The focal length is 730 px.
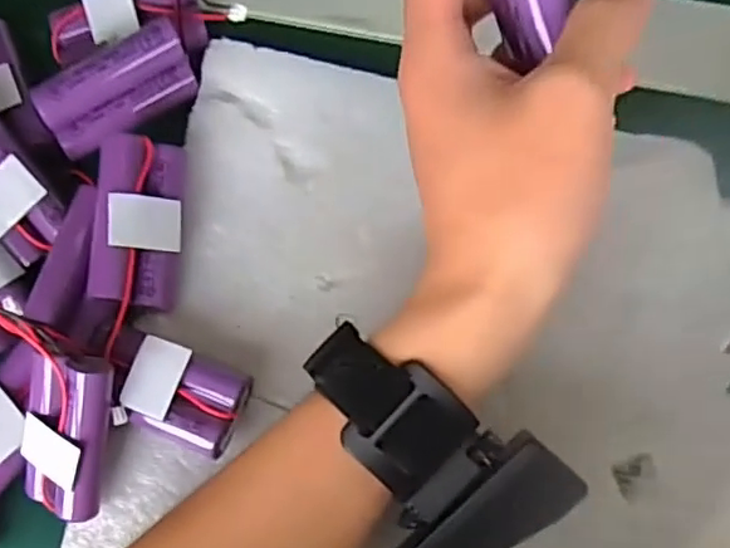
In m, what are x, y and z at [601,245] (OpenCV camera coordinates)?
(0.089, -0.007, 0.317)

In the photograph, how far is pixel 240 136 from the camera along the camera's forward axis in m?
0.323

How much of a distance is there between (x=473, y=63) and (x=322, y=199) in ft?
0.311

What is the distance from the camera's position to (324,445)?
227 mm

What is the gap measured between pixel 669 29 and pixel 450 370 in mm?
203

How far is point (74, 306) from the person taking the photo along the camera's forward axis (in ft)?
0.933

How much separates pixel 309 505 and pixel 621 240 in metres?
0.170

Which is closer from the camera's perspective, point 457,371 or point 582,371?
point 457,371

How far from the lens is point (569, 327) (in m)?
0.310

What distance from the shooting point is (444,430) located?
9.02 inches

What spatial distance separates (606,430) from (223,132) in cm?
19.8

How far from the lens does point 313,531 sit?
0.225 m

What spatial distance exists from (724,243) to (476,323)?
0.140 m

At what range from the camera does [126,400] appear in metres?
0.270

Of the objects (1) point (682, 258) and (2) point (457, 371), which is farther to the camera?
(1) point (682, 258)

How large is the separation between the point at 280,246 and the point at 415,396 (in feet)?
0.370

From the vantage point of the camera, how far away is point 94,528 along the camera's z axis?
27.5 centimetres

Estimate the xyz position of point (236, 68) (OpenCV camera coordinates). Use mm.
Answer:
(-57, -85, 329)

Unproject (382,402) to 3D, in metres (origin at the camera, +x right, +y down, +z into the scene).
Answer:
(0.005, 0.040, 0.224)

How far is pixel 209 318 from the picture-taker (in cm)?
30.1
